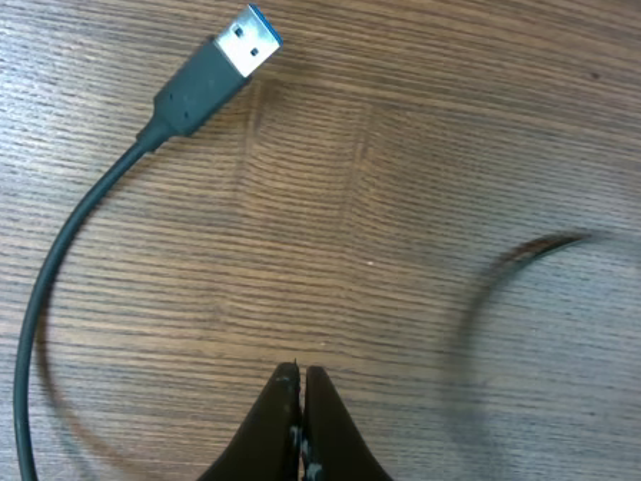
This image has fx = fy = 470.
Let me know the depth of the USB plug near <212, 75>. Report lengths in centimeters. Format: JSON
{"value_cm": 12.4}
Grasp planning: width of the USB plug near <212, 75>, in centimeters? Format: JSON
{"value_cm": 1.5}
